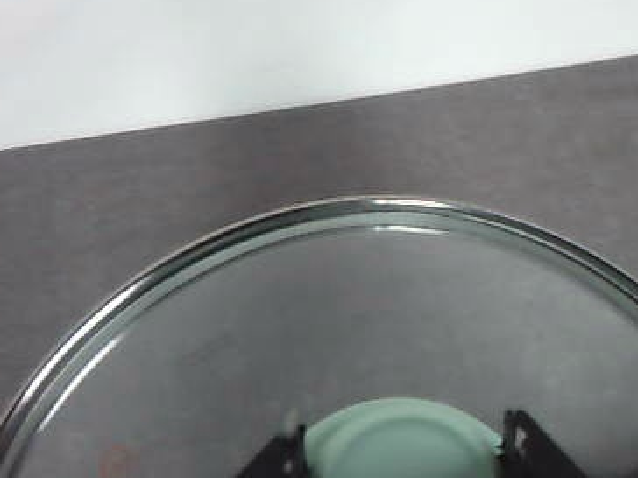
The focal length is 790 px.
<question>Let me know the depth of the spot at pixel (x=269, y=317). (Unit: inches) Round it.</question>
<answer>~7 inches.</answer>
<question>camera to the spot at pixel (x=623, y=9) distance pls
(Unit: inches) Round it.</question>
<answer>~21 inches.</answer>
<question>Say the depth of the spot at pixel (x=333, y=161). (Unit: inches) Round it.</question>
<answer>~21 inches.</answer>
